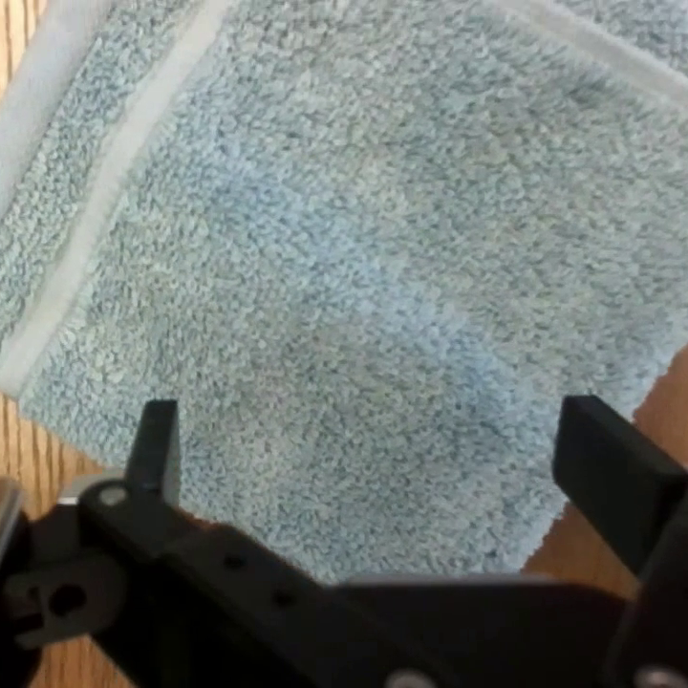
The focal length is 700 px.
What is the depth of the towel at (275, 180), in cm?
18.5
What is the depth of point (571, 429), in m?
0.153
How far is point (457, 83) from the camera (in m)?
0.183
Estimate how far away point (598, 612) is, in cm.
9.0
